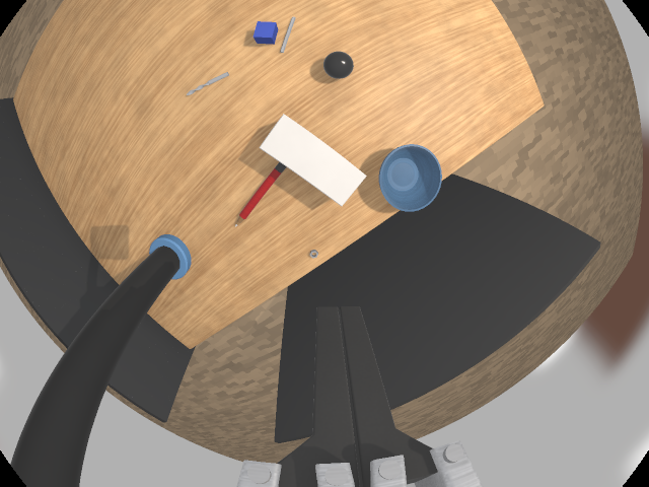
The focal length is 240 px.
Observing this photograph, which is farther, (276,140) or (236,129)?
(236,129)

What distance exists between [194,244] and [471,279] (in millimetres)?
688

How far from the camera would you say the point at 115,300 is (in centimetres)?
21.6

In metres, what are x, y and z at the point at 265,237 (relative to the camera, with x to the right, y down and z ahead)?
(-0.101, -0.010, 0.400)

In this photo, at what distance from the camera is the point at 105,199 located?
33.8cm

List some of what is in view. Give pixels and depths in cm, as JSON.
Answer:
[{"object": "bowl", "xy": [410, 178], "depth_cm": 36.6}, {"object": "block", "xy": [312, 159], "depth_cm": 29.3}, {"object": "ball", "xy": [338, 65], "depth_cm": 25.6}, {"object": "marker", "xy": [261, 192], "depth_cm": 35.2}]

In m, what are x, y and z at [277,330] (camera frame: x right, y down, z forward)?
(-0.319, 0.586, 1.524)

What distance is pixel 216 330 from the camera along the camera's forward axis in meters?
0.49

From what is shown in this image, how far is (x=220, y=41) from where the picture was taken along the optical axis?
0.25 m

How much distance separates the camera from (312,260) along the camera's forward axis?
423 millimetres

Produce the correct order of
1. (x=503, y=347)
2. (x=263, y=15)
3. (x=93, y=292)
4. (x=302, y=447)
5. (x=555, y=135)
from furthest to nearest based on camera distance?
1. (x=503, y=347)
2. (x=555, y=135)
3. (x=93, y=292)
4. (x=263, y=15)
5. (x=302, y=447)

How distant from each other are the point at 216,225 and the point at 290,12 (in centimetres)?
37.7

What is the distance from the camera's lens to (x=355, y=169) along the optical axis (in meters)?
0.30

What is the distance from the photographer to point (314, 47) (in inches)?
10.76

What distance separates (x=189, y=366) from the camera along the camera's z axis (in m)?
1.70

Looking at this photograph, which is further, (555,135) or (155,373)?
(555,135)

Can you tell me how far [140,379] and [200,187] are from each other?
42.4 centimetres

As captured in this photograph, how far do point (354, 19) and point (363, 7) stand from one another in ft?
0.10
